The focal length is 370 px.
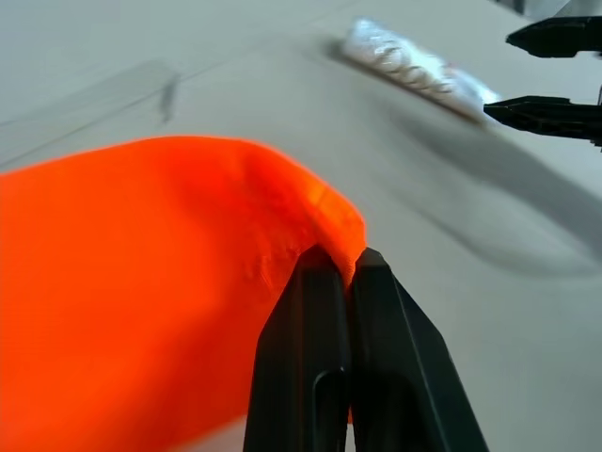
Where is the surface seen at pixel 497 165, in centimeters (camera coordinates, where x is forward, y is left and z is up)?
(29.6, -15.7, 5.0)

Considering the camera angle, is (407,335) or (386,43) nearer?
(407,335)

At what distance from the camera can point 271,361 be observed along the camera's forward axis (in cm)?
6.0

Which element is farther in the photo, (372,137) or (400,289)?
(372,137)

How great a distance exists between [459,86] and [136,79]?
0.26 meters

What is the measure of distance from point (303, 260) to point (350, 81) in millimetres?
278

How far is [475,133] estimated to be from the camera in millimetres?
317

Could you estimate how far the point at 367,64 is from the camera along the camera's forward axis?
0.33 meters

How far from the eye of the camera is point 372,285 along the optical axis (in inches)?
2.72

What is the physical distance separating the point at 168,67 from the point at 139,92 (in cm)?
3.7

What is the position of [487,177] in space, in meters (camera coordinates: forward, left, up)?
(0.284, -0.143, 0.039)

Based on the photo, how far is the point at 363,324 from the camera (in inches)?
2.50

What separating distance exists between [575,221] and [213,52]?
0.31 m

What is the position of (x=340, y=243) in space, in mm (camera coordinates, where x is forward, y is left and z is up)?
(77, -8, -3)

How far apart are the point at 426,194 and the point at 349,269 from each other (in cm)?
20.0

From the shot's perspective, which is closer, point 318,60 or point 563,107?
point 563,107

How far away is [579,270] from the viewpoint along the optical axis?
9.76 inches

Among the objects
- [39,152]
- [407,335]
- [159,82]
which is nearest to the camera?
[407,335]

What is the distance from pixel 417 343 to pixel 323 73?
293 mm

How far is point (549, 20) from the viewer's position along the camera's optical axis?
0.839ft

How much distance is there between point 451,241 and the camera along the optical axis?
235mm

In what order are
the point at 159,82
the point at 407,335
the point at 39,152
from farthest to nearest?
the point at 159,82, the point at 39,152, the point at 407,335

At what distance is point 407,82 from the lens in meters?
0.33
